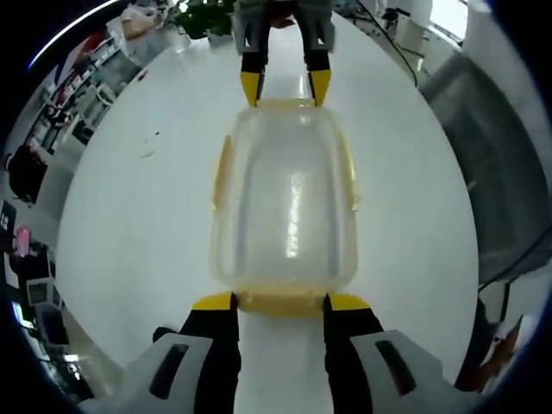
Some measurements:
- If I'm looking through this camera, how far away is the surface at (291,331)? Answer in cm. Digits only.
= 16.7
- how much further back is the surface at (160,215) compared to the surface at (418,279)
Answer in cm. Digits only.
= 6.8
- How far apart, point to point, are the white round table at (129,216) and the surface at (418,279)? Answer in cm. Digits only.
= 45.0
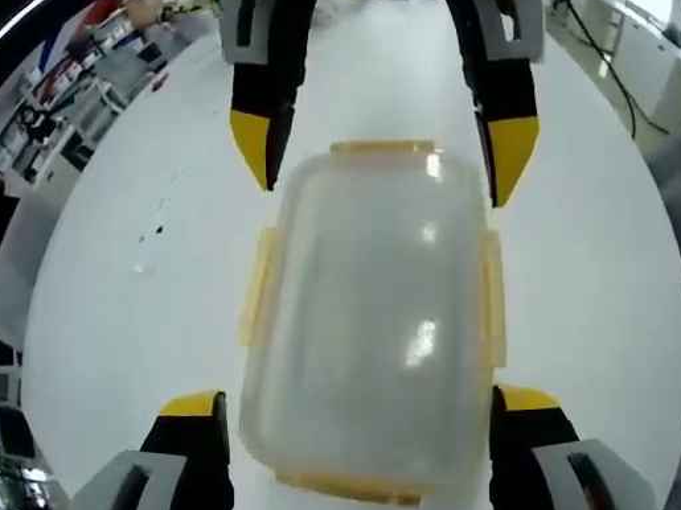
- If I'm looking through this camera, how far away is the white table at (126,288)? Answer in cm. Digits only.
= 25.8
- how much further back is the surface at (452,69) compared to the surface at (144,292)
Answer in cm. Digits only.
= 4.6
- How far apart, point to point, are the surface at (452,69) and the white table at (126,288)? Answer in cm. Digits only.
= 49.1
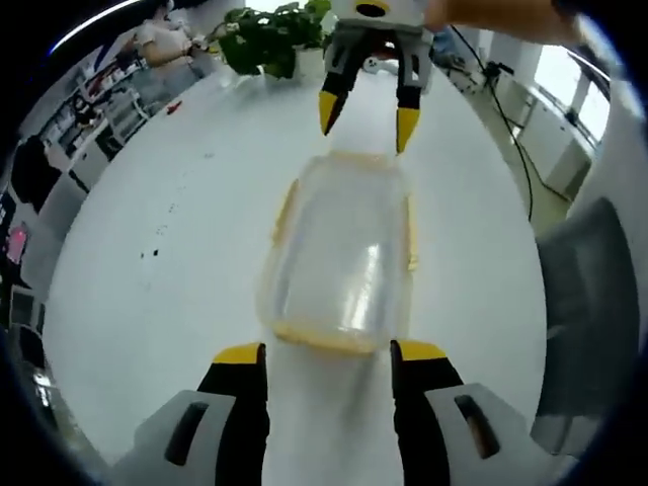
- If I'm looking through this camera, how far away is the surface at (417,328)? Answer in cm. Digits only.
= 19.5
- how much further back is the surface at (316,170) compared to the surface at (275,416)
Answer in cm. Digits only.
= 14.8
- How far apart, point to point, are the white table at (152,263) and the surface at (275,416)? Answer in cm. Digits only.
= 25.9
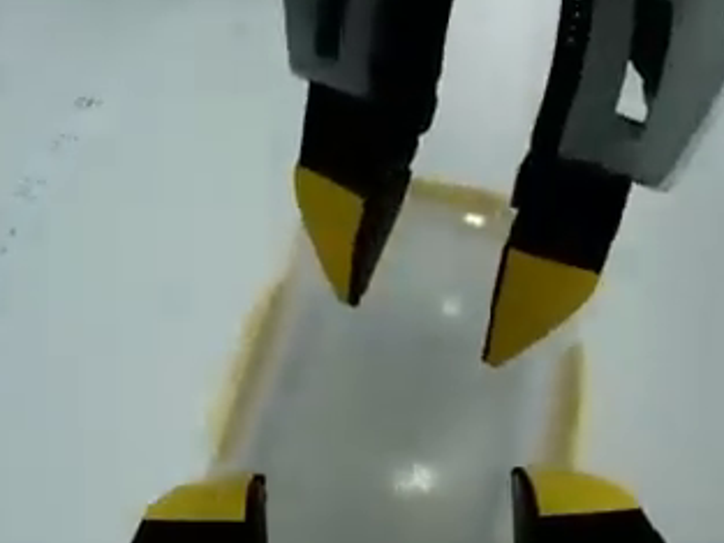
- If I'm looking through this camera, how far away is the container at (392,477)? Answer in cm. Digits only.
= 20.3
- how much further back is the surface at (133,375) compared to the surface at (646,530)
Answer in cm. Digits only.
= 15.6
- How far apart, point to point, are the surface at (486,451) and the container at (392,477)? Answer in cm. Digits only.
= 4.4
